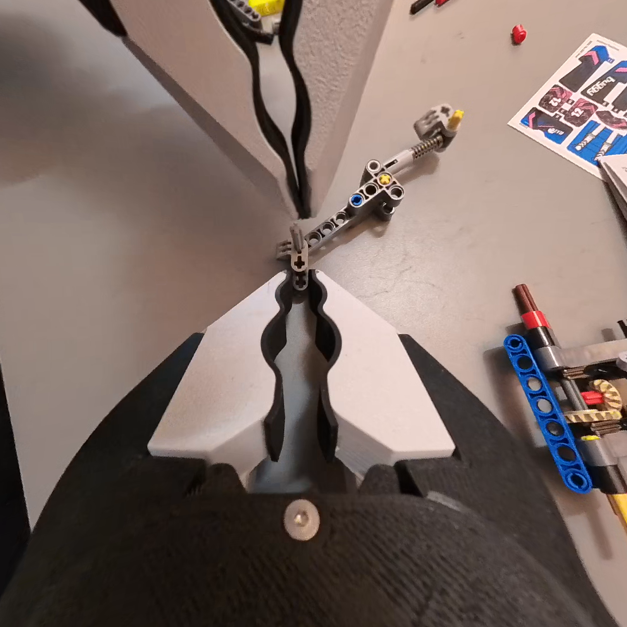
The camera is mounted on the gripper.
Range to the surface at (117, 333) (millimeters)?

~152 mm

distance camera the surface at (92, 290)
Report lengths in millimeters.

~158 mm

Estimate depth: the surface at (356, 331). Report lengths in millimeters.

~96 mm

